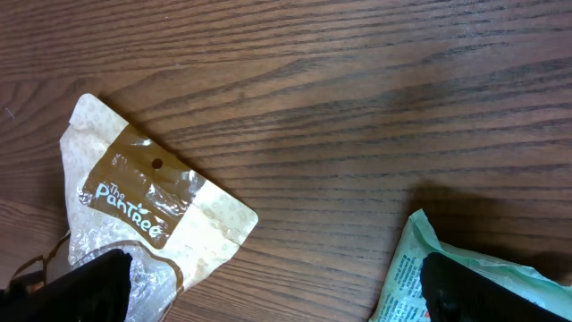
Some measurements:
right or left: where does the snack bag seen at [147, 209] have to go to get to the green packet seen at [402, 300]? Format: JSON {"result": "right"}
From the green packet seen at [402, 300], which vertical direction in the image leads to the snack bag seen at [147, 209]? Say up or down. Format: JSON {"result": "up"}
